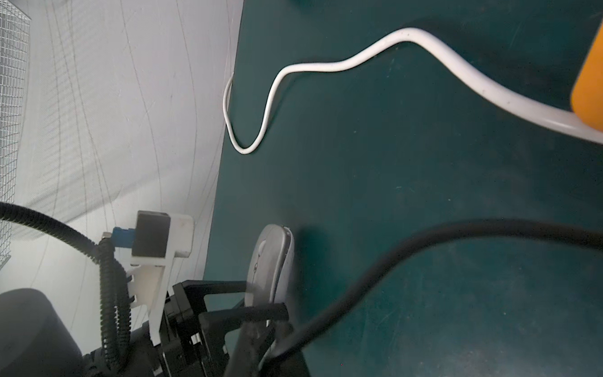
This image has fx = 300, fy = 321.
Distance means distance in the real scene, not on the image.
1. how far the spot at pixel (478, 326) from the spot at pixel (270, 260)
Around 6.7in
2. Give the depth of the spot at pixel (118, 30) relative to the camera.
Around 18.8in
3. From the camera, how far is the spot at pixel (199, 210)?
Around 23.9in
4. How far is the spot at pixel (32, 276) from me, looking through this camera?
Around 19.2in
